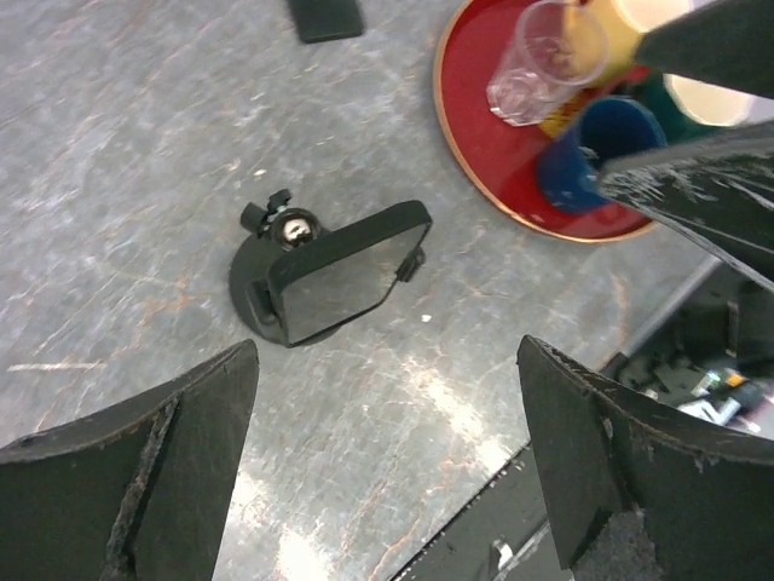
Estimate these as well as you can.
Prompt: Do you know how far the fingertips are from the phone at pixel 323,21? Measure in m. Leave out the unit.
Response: 0.432

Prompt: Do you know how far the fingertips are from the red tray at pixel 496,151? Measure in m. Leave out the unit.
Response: 0.385

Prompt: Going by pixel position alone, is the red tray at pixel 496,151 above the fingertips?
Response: yes

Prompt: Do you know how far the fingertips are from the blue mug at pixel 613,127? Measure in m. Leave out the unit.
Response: 0.394

